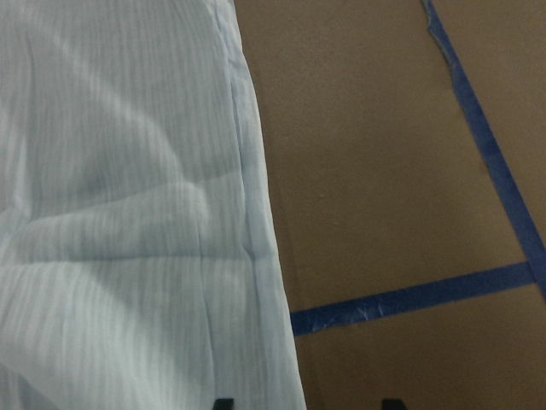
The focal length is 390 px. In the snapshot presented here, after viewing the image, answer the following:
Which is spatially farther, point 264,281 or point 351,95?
point 351,95

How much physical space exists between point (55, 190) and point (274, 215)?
109mm

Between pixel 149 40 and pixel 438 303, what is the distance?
206 mm

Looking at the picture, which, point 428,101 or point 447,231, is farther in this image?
point 428,101

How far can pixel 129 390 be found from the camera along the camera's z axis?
0.497 ft

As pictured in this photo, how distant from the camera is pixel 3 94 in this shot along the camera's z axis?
0.220m

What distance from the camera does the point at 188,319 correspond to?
169mm

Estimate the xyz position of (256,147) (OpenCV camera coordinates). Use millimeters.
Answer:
(-9, -28, 197)

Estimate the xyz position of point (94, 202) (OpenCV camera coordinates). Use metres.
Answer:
(-0.087, 0.000, 0.192)

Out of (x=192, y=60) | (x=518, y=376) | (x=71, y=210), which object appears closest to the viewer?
(x=518, y=376)

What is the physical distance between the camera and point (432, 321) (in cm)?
16.7

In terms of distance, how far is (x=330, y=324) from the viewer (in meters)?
0.169

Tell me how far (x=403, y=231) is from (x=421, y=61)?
9.9 cm

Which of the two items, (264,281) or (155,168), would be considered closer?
(264,281)

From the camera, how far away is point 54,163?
0.201 meters

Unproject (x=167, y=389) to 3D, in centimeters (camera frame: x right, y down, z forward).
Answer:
(-4.2, 7.4, 15.7)

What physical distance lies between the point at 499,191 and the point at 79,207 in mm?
201

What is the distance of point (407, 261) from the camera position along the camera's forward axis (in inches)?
6.96

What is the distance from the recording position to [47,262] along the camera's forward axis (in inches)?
6.95

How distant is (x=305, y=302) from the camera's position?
173 mm

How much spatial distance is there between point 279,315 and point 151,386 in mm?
57

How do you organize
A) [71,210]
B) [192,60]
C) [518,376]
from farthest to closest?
[192,60] → [71,210] → [518,376]

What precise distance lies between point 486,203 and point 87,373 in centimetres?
18.6
